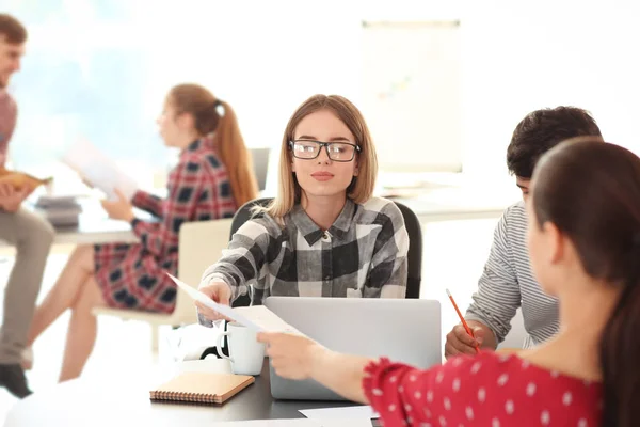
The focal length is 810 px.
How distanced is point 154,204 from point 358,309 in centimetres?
264

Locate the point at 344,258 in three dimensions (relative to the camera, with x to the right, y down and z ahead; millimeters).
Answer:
(53, 101, 1794)

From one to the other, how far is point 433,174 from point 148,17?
211 cm

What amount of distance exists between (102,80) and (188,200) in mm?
1276

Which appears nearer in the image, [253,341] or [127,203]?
[253,341]

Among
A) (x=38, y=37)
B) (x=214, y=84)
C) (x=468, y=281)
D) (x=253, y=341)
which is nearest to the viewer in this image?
(x=253, y=341)

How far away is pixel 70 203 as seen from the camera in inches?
142

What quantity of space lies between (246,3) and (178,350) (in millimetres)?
3535

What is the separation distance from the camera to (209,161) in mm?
3609

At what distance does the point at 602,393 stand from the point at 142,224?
2.98m

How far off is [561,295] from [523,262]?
0.85 m

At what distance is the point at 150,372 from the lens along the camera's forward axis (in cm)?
143

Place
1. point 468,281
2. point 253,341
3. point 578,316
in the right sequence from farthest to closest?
point 468,281 > point 253,341 > point 578,316

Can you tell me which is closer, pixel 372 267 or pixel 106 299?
pixel 372 267

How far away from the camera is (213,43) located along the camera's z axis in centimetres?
495

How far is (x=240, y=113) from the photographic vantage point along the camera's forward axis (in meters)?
5.10

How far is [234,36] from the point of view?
5004 millimetres

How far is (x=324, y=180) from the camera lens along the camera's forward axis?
1.73 meters

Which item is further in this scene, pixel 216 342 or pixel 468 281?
pixel 468 281

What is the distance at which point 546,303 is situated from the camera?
1.67 metres

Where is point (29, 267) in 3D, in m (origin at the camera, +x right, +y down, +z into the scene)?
(-1.33, 0.25, 3.70)

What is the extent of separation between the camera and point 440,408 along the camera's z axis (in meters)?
0.88

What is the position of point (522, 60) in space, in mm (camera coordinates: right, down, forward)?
(1356, -1026, 5426)
